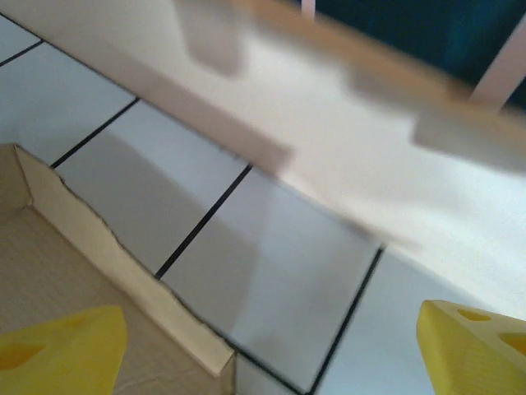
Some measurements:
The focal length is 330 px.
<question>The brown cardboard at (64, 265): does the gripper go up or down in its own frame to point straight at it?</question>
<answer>down</answer>
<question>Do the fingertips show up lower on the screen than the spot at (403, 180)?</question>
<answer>yes</answer>
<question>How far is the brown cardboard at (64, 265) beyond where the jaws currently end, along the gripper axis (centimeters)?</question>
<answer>7.4 cm</answer>
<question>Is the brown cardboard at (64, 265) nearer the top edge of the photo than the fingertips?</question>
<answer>yes</answer>
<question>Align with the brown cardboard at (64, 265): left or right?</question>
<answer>left</answer>
